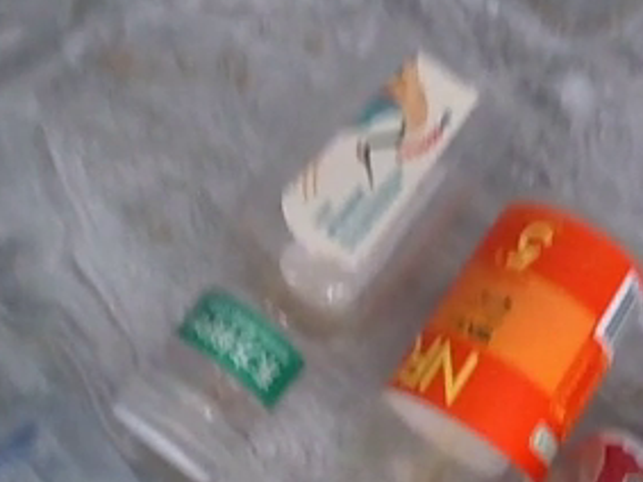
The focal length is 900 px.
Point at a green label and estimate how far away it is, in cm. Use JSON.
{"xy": [219, 328], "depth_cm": 26.9}
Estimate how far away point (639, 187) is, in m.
0.361
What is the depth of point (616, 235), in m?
0.352
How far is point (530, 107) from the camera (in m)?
0.366
